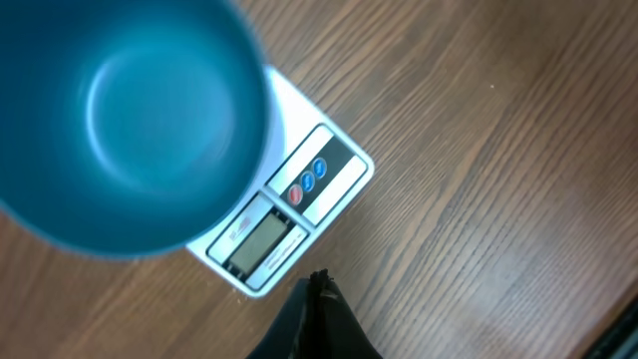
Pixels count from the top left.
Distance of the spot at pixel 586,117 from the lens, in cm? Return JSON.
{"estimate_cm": 28.3}
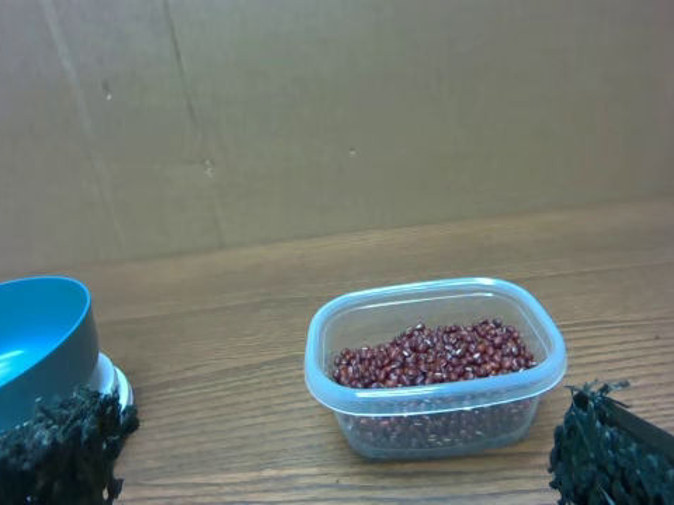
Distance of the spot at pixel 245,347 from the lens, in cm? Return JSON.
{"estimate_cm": 43.0}
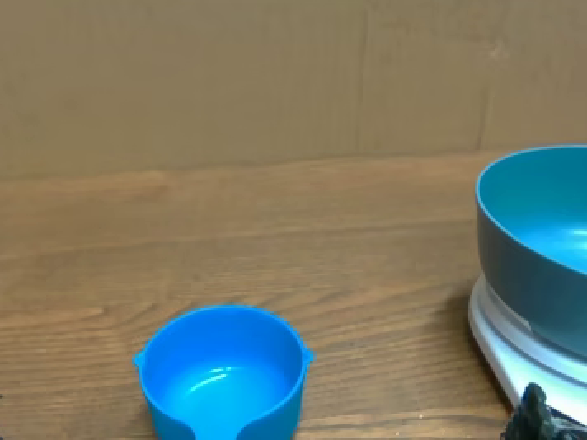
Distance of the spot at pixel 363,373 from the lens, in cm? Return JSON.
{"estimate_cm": 32.9}
